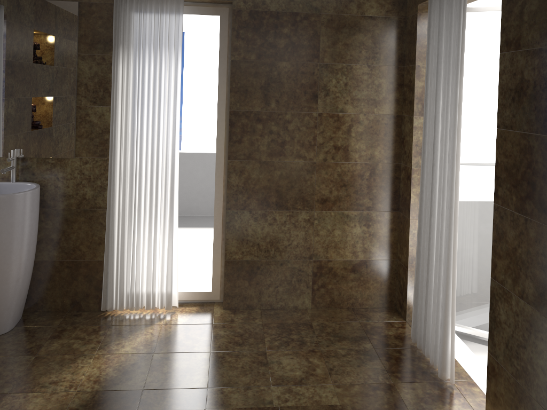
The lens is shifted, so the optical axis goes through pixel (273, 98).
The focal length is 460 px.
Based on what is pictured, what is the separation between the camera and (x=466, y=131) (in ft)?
10.2

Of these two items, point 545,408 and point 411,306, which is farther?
point 411,306

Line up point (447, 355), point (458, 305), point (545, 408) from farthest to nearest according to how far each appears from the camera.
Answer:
point (458, 305) → point (447, 355) → point (545, 408)

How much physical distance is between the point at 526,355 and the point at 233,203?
6.36ft

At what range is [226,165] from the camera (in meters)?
3.40

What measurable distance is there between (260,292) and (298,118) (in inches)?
50.6

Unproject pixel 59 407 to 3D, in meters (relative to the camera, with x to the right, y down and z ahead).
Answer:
(-1.04, 1.50, 2.24)

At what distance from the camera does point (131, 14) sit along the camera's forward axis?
3186mm

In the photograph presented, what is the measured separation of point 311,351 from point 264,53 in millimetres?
1944

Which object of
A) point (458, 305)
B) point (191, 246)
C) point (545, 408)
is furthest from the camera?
point (191, 246)

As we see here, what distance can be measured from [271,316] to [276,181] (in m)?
0.93

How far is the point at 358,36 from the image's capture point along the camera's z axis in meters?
3.35

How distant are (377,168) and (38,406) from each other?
2429 millimetres

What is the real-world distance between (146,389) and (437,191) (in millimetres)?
1916

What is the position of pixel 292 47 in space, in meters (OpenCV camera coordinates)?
(0.14, -0.37, 3.31)

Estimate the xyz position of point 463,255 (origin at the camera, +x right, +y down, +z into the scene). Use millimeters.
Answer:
(1280, 1057, 3104)

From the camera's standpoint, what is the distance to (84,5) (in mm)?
3168

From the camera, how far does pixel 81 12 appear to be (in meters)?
3.17

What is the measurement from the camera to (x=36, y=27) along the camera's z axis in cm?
313

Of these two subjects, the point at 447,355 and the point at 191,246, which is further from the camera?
the point at 191,246

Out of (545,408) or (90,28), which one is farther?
(90,28)

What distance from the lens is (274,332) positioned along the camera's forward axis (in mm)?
3001

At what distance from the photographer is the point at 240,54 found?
327 centimetres
